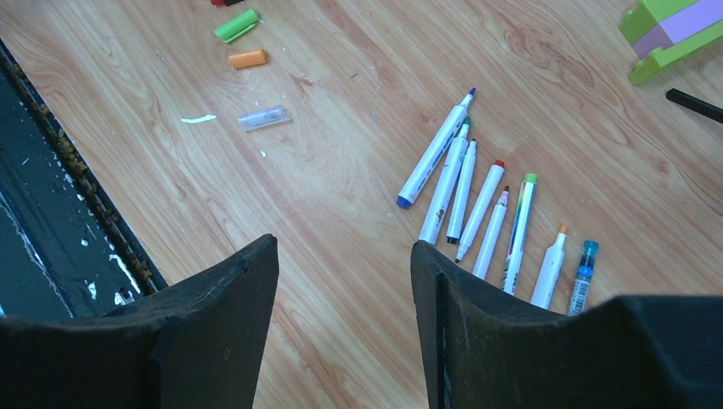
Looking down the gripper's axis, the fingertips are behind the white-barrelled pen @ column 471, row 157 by 12.9 cm.
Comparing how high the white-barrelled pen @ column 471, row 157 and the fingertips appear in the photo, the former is higher.
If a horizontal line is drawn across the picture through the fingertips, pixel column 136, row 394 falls below it.
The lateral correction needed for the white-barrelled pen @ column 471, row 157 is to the right.
